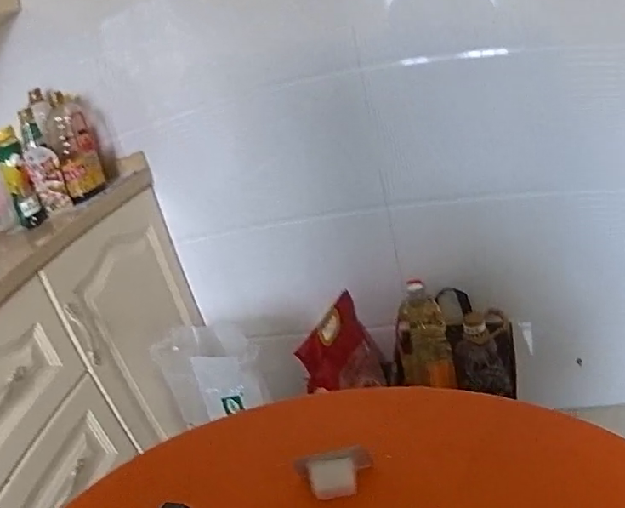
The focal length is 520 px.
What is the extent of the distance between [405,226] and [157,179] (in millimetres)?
595

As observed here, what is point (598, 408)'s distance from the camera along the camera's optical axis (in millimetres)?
1159

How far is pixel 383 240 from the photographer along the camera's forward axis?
1.138 m

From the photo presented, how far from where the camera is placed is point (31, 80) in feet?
3.895

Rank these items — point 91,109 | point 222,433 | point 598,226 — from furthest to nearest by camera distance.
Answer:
1. point 91,109
2. point 598,226
3. point 222,433

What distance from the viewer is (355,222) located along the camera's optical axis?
1140 millimetres

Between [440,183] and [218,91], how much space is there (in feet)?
1.681

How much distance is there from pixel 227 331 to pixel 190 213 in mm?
298

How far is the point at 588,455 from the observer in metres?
0.285

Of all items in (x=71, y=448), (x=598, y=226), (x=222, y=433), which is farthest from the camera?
(x=598, y=226)

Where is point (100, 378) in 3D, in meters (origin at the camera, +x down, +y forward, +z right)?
(0.229, 0.986, -0.439)

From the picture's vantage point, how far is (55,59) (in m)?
1.144

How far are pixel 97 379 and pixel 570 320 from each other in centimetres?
104.3

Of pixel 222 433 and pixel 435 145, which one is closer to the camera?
pixel 222 433

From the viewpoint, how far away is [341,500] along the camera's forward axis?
1.035 ft

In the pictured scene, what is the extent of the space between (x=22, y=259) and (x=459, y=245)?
87.7cm

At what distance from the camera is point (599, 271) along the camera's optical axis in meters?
1.022

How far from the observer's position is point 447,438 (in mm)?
340

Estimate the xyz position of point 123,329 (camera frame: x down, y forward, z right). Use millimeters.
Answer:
(146, 1078, -413)

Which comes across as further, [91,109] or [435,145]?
[91,109]

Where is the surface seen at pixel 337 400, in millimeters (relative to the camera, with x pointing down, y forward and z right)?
(118, 414, 19)

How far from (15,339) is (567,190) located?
108.2 cm

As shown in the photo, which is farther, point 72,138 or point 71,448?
point 72,138
